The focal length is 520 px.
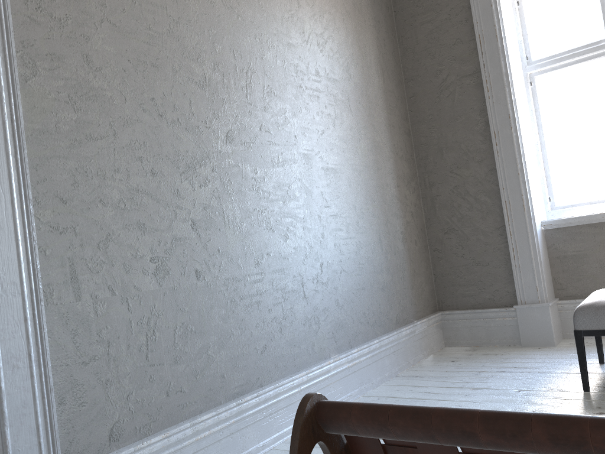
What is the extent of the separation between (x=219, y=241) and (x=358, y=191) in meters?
1.34

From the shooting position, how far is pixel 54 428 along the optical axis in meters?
1.70

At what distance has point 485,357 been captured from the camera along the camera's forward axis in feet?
12.1

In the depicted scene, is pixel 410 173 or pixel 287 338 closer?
pixel 287 338

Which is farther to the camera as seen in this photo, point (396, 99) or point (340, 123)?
point (396, 99)

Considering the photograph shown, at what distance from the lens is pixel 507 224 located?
3921mm

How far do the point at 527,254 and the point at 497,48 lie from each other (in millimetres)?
1549

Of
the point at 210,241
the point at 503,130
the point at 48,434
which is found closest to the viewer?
the point at 48,434

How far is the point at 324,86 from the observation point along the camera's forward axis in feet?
11.1

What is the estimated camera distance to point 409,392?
10.2ft

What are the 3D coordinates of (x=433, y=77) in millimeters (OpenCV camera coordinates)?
(878, -1210, 4244)

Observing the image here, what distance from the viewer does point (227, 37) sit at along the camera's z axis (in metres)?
2.70

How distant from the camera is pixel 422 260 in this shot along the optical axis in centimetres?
419

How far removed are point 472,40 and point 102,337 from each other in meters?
3.44

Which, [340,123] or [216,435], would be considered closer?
[216,435]

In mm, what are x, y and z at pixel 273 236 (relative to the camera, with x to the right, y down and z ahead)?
(-274, 48, 2765)

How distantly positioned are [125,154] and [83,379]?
0.87 meters

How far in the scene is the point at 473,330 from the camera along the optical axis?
4119 millimetres

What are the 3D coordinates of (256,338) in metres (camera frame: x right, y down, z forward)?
(-0.34, 0.54, 2.55)

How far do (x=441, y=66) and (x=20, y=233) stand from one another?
341cm

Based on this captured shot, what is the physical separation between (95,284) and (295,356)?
3.92ft

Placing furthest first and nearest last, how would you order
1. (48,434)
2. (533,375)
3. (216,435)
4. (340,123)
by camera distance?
(340,123) > (533,375) > (216,435) > (48,434)

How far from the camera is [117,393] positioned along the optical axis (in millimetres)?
1933
